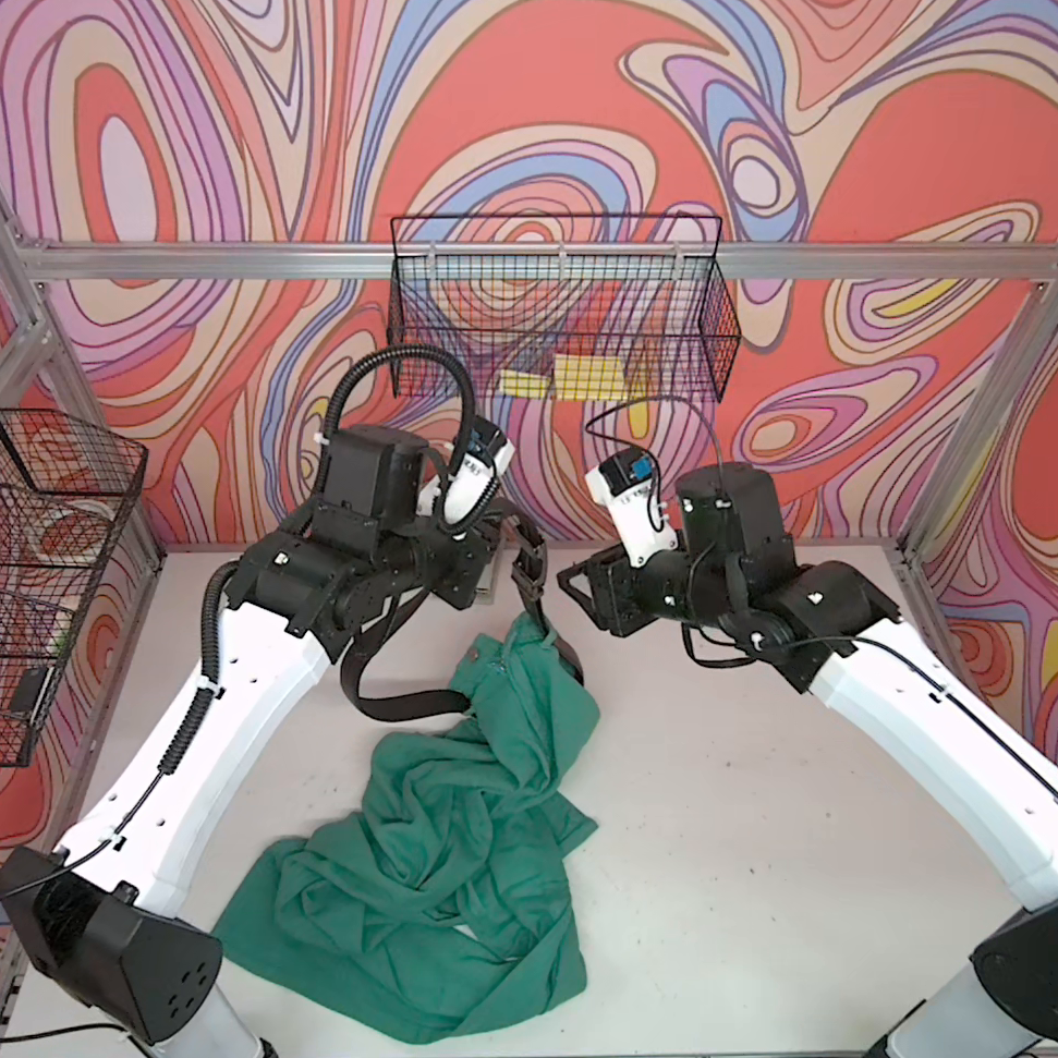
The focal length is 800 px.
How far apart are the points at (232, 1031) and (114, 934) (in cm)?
25.2
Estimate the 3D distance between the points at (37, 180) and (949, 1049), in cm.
117.3
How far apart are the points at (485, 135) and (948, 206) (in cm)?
53.0
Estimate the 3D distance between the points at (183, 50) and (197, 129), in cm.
6.8
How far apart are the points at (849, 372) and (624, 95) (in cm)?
46.5
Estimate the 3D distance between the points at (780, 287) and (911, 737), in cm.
68.7
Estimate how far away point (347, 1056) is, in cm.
80.4
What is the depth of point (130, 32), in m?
0.767
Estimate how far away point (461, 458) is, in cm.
61.1
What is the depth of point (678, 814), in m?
0.942
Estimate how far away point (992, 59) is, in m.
0.791
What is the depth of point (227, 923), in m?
0.860
